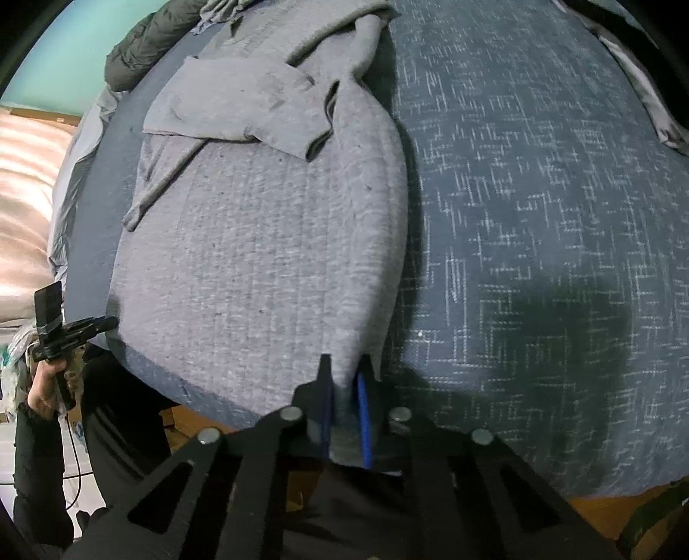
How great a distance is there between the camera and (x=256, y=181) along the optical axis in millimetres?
189

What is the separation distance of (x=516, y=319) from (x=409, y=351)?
0.056m

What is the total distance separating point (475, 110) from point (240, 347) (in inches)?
8.74

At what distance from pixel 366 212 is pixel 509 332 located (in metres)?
0.090

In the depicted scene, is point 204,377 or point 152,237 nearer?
point 204,377

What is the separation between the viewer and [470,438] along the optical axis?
0.212 ft

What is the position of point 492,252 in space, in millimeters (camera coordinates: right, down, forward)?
(72, -21, 112)

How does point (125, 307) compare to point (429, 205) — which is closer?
point (429, 205)

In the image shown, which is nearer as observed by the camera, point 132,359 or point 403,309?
point 403,309

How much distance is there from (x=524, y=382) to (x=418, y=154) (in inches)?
5.30

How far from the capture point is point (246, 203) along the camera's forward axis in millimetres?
189

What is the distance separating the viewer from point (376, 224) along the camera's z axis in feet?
0.394

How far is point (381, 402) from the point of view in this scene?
3.47 inches

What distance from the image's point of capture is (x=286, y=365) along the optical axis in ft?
0.506

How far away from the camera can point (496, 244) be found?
0.365ft

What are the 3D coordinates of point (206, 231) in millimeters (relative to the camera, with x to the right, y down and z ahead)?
(-121, -56, 208)

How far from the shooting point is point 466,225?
119 mm
